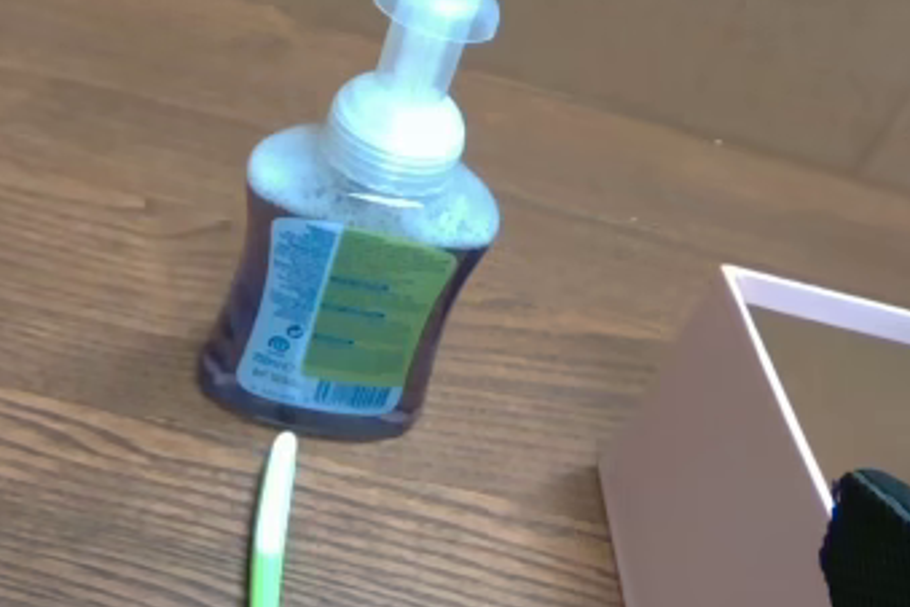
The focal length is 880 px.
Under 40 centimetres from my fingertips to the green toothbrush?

yes

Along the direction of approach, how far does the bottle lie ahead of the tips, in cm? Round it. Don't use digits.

sixteen centimetres

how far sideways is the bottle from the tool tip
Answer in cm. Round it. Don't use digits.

left by one centimetre

